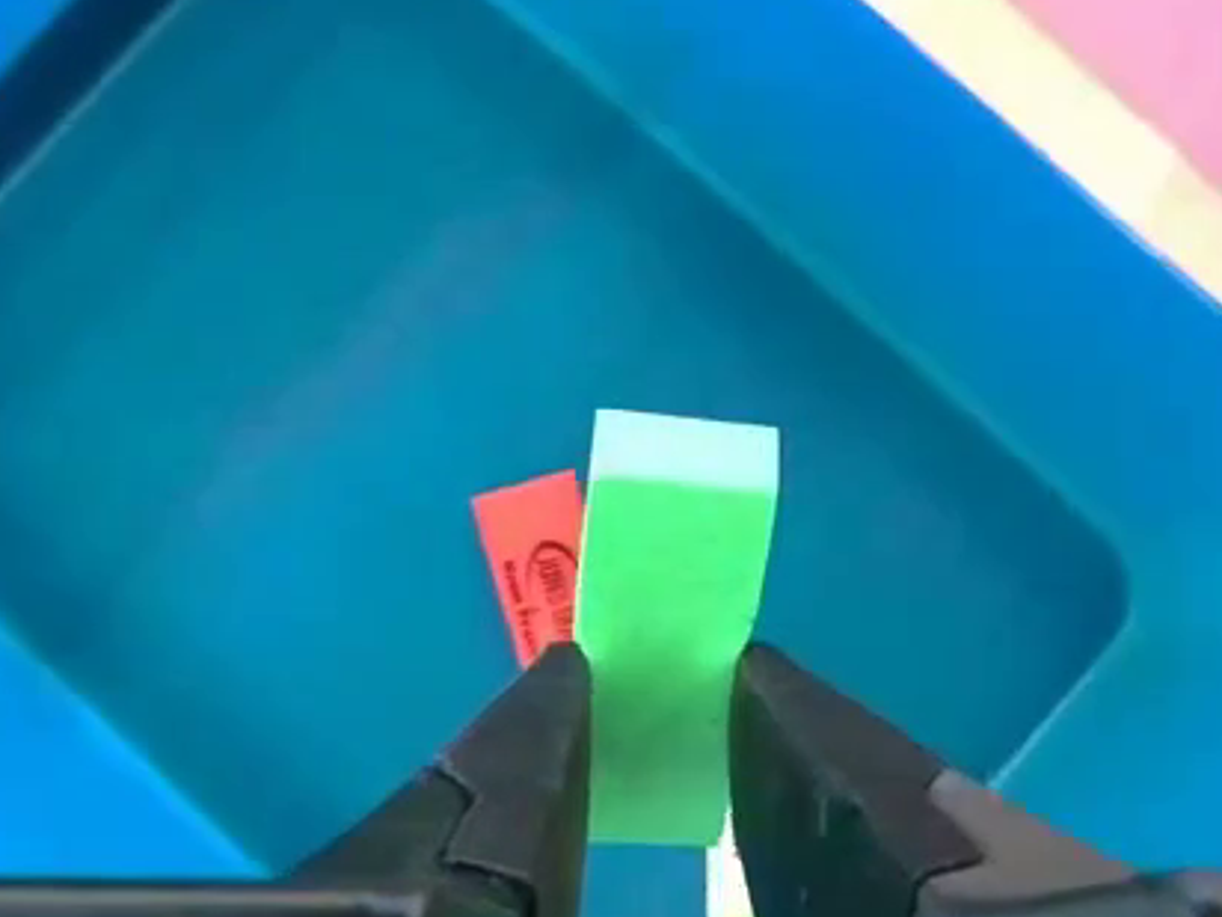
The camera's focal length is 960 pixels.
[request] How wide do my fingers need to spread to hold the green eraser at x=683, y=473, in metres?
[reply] roughly 0.017 metres
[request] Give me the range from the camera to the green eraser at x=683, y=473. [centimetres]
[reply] roughly 9.1 centimetres
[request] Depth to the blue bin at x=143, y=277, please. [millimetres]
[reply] roughly 201 millimetres
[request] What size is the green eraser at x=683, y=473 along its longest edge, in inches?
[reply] roughly 1.7 inches
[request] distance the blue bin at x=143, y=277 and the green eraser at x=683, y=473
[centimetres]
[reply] roughly 15.7 centimetres
